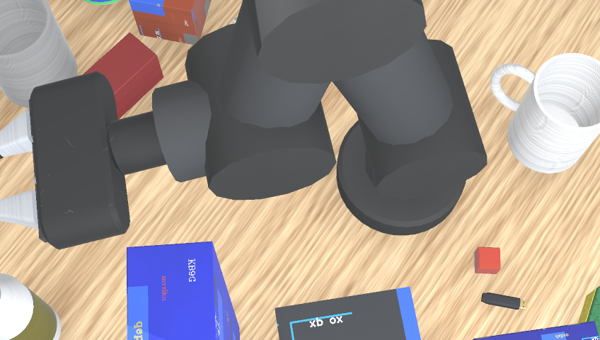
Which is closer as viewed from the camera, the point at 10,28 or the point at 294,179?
the point at 294,179

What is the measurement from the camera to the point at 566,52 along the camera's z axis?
90.3 cm

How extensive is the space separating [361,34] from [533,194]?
436 mm

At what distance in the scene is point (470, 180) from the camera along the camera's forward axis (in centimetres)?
85.1

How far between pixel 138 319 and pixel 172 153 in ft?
0.452

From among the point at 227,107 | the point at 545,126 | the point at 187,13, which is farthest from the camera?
the point at 187,13

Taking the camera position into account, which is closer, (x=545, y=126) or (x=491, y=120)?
(x=545, y=126)

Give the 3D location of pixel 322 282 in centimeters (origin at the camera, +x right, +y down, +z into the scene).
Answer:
(2.1, 10.5, 81.4)

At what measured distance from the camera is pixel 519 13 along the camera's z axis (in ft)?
3.015

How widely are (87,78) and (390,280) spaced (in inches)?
13.30

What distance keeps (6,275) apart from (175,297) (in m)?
0.240

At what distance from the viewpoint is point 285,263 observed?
0.821m

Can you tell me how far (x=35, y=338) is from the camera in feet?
2.432

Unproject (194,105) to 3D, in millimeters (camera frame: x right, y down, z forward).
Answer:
(-74, -45, 614)

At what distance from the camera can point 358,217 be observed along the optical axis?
0.828 m

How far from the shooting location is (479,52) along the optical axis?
2.961ft

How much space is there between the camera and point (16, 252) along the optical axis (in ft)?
2.701
